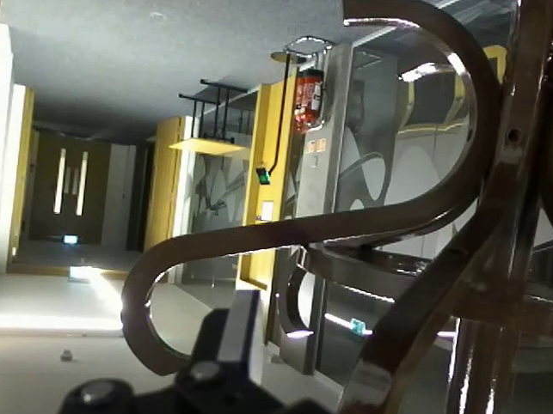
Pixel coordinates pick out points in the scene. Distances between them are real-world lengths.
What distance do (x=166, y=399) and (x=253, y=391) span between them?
0.053ft

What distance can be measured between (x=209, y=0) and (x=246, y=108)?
2.535 meters

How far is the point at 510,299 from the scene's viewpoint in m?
0.315

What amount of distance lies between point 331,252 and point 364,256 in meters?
0.023

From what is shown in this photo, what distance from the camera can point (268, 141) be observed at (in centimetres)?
661.2

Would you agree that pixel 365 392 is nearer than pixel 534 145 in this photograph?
Yes

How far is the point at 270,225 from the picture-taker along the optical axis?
42.8 cm

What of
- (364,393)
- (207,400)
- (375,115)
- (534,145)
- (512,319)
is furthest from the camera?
(375,115)

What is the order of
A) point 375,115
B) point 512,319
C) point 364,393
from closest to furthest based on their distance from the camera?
point 364,393 < point 512,319 < point 375,115

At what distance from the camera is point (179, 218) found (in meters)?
7.889

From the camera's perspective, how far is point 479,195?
420 mm

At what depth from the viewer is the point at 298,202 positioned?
6.214m

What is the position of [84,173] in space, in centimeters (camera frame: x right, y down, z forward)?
(-240.5, -41.8, 804.9)

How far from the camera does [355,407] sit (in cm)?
22.1

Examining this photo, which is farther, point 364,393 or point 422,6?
point 422,6

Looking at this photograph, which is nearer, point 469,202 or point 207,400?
point 207,400

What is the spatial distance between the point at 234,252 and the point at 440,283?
18.3 centimetres

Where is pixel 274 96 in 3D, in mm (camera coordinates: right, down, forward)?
(-9, -1142, 6540)

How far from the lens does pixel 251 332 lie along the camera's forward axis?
13.2 cm

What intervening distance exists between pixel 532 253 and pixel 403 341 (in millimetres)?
229

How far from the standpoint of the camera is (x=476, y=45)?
1.440ft

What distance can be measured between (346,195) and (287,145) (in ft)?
3.335

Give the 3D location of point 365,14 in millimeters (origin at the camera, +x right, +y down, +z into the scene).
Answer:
(63, -135, 441)
